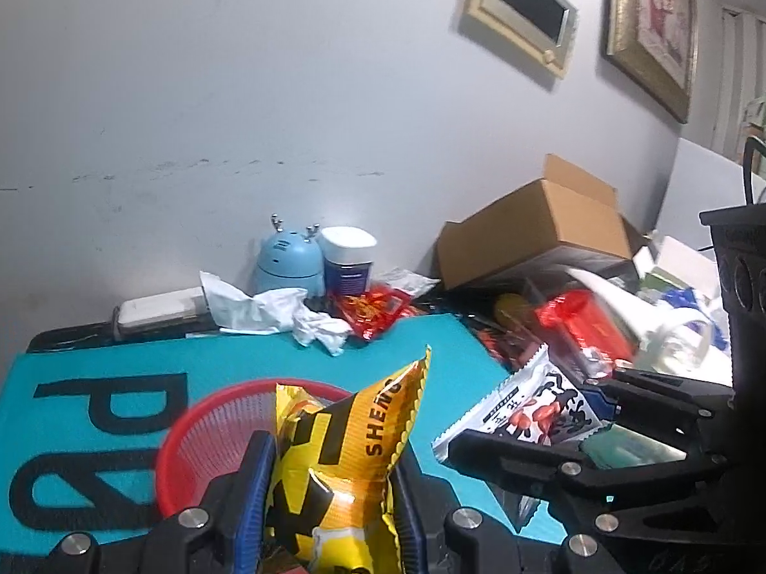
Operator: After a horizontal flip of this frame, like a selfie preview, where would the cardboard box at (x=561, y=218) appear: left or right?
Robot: Left
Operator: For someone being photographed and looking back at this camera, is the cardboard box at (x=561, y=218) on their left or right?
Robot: Left
